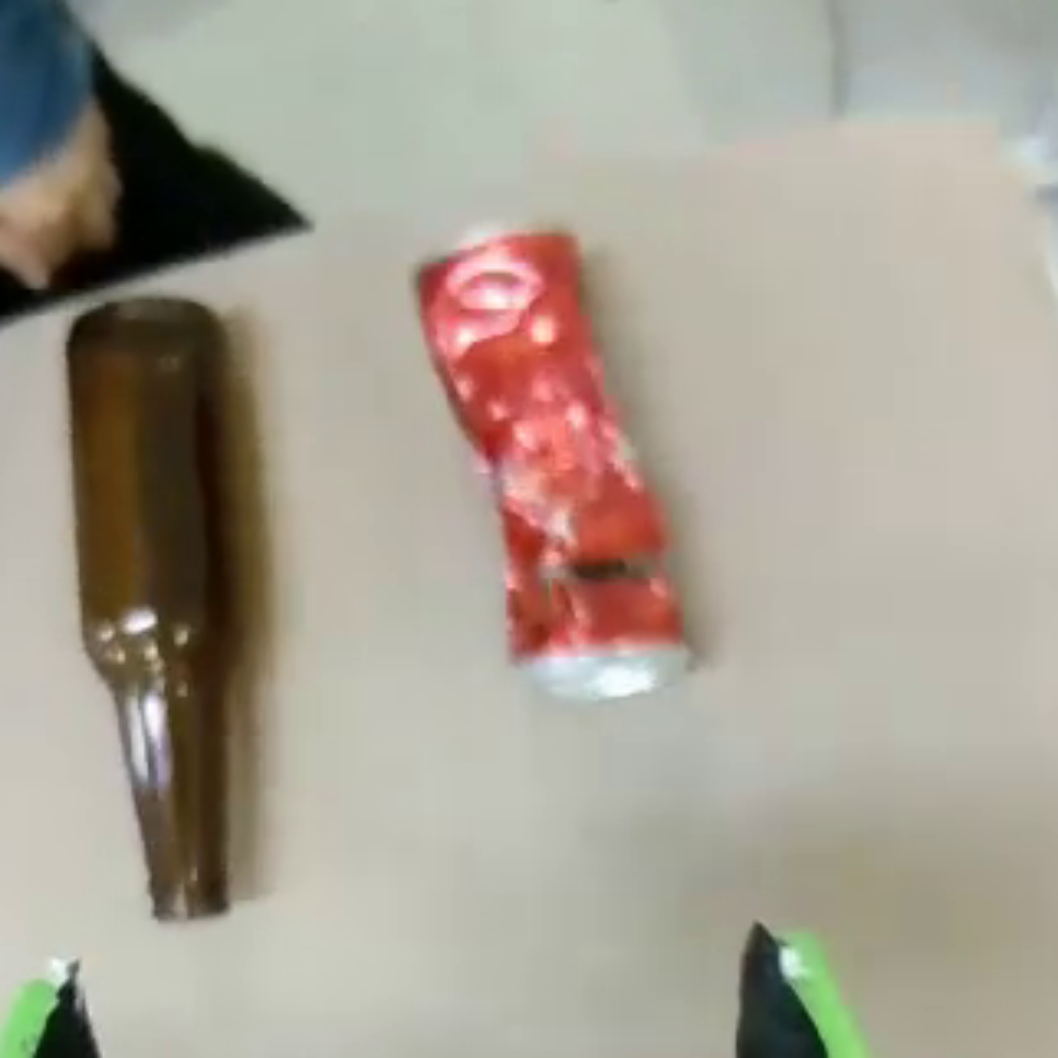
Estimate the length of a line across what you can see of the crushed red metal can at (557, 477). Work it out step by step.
Real span ≈ 13.4 cm
Opposite edges: (492, 235), (617, 694)
Apparent span = √((617 − 492)² + (694 − 235)²) = 476 px
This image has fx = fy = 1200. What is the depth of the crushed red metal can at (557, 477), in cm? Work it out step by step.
Depth = focal length × real span ÷ apparent span = 1200 × 13.4 ÷ 476 = 33.8 cm
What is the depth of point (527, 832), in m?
0.361
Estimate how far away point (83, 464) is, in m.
0.360
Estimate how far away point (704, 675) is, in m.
0.345
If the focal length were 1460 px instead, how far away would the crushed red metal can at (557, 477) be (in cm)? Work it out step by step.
Depth = focal length × real span ÷ apparent span = 1460 × 13.4 ÷ 476 = 41.1 cm
